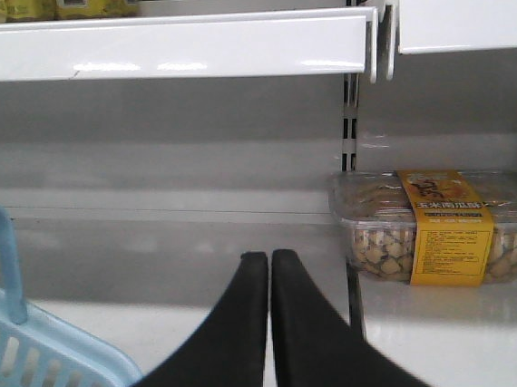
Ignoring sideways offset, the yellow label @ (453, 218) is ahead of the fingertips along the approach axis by 0.308 meters.
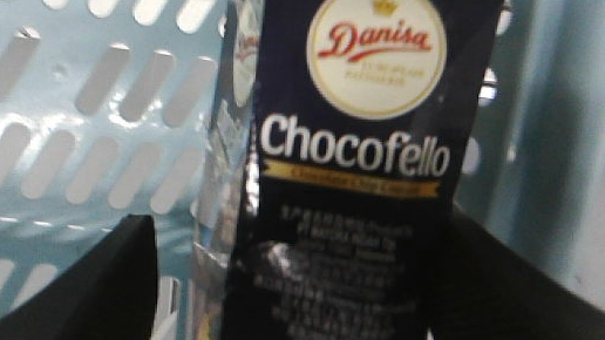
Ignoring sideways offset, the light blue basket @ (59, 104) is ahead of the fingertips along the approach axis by 0.128 meters.
